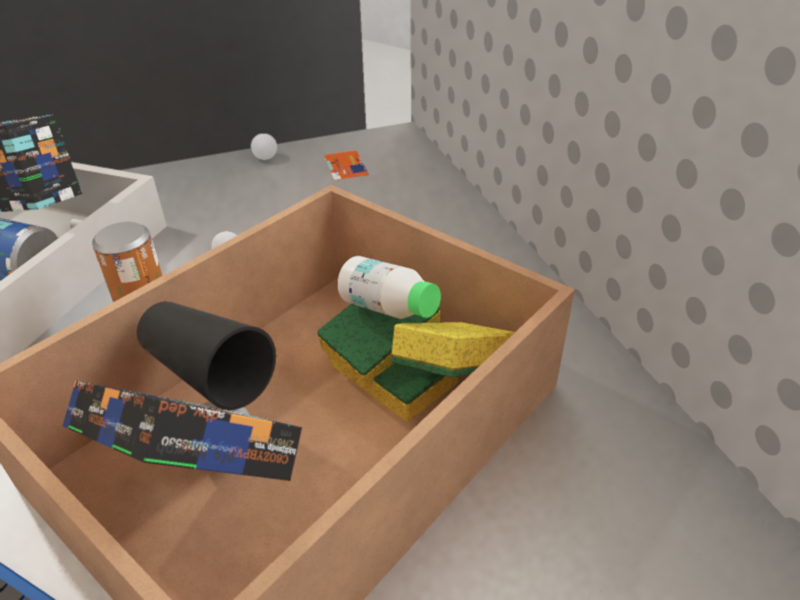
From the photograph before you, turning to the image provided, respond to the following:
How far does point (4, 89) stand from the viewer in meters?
1.217

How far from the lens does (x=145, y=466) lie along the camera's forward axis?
22.81 inches

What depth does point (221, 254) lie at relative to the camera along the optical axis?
0.634 metres

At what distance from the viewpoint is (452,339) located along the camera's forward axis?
1.763 ft

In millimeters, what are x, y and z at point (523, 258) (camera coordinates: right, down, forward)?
(154, -52, 823)

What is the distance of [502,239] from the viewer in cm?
85.7

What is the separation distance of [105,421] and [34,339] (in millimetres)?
356

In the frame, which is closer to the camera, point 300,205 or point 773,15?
point 773,15

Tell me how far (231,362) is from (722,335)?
416 mm

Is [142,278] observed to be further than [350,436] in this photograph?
Yes

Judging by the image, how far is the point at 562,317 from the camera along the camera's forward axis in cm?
58.2

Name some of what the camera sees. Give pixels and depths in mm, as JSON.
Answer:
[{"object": "bottle", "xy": [387, 288], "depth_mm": 577}, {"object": "ball", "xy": [264, 146], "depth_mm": 1016}]

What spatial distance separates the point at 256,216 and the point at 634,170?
511 mm

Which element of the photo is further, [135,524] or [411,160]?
[411,160]

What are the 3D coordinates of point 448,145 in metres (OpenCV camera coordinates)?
(0.075, -0.240, 1.025)

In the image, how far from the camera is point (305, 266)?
737 millimetres

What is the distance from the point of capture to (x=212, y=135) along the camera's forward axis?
140.2 cm

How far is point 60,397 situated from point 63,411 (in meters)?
0.015
